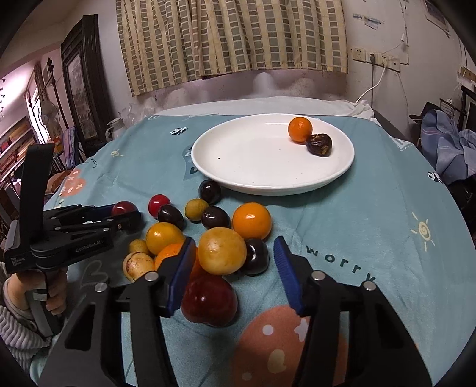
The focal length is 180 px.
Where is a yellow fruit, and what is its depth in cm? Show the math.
Position in the image: (222, 250)
Endpoints: (217, 275), (226, 227)
Apparent size = sqrt((226 - 217)^2 + (275 - 227)^2) = 49 px
True size ≈ 3.6 cm
Depth = focal length * true size / apparent size = 180 * 3.6 / 49 = 13.2 cm
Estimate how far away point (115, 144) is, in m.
0.468
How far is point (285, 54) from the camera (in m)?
0.724
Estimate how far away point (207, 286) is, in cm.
11.3
